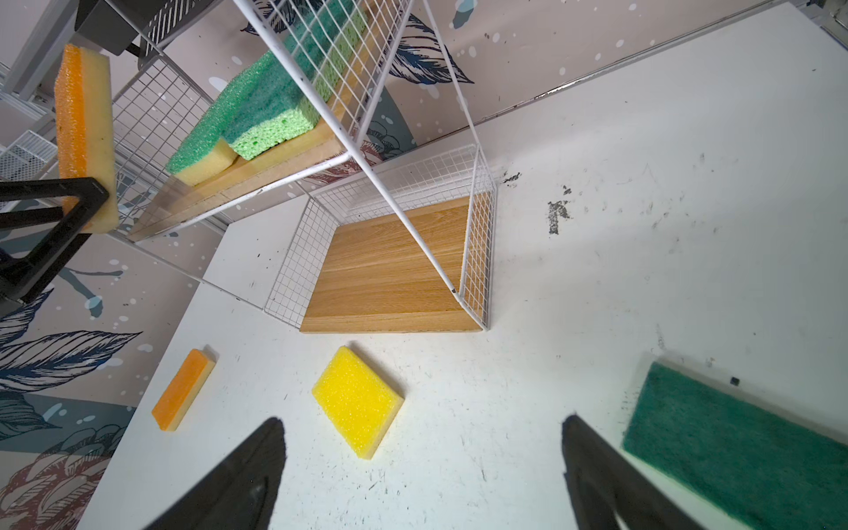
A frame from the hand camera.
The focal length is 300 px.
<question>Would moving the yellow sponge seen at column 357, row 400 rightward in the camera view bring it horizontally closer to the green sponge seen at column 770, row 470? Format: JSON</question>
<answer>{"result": "yes"}</answer>
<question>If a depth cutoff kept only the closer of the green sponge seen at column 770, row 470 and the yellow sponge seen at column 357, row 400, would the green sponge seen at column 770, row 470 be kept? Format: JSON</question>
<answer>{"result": "yes"}</answer>
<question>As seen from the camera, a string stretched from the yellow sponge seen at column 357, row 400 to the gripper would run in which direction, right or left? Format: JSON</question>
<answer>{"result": "right"}</answer>
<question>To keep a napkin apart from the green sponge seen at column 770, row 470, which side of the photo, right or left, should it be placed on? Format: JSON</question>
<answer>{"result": "left"}</answer>
